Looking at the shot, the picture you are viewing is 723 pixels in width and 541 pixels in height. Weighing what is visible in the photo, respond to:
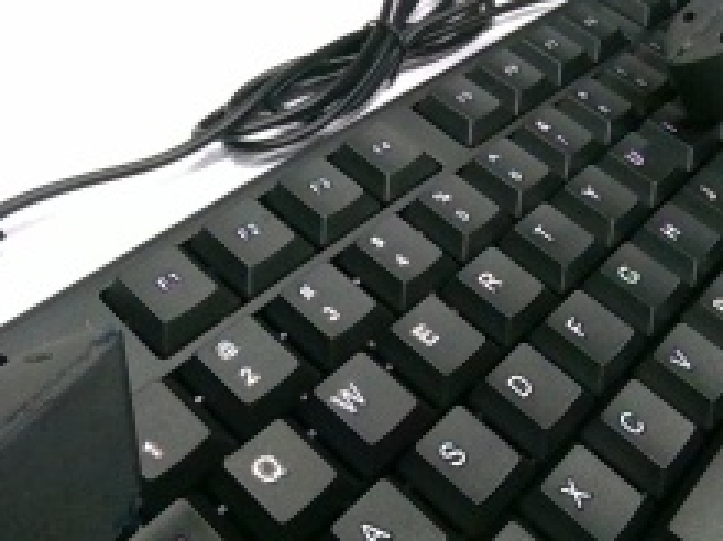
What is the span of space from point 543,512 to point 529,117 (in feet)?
0.341

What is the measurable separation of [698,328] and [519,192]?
4.7 cm

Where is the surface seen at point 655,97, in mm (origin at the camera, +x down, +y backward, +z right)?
(-47, -189, 79)

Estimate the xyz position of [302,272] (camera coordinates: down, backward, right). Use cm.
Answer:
(0.0, -14.2, -1.1)

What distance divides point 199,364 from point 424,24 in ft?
0.443

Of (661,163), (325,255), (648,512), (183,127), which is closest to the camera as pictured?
(648,512)

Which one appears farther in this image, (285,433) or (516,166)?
(516,166)

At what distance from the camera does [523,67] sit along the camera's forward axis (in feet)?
0.612

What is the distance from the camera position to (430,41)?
0.221 m

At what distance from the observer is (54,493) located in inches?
2.76

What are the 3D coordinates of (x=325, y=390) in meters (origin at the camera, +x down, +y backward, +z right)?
(0.021, -0.123, -0.006)

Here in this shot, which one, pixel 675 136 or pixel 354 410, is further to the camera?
pixel 675 136

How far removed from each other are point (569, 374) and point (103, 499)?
87mm

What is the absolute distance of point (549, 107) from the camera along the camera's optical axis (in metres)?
0.178

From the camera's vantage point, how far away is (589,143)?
0.561 feet

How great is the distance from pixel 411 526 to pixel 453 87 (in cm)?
11.1

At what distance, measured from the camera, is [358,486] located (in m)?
0.116

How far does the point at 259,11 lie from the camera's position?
0.234m

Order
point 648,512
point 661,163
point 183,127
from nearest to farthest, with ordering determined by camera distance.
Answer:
1. point 648,512
2. point 661,163
3. point 183,127

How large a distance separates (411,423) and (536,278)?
4.5 centimetres

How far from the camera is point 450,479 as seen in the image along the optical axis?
11.4 cm

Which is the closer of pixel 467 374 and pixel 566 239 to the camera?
pixel 467 374

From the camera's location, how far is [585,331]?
0.136 meters
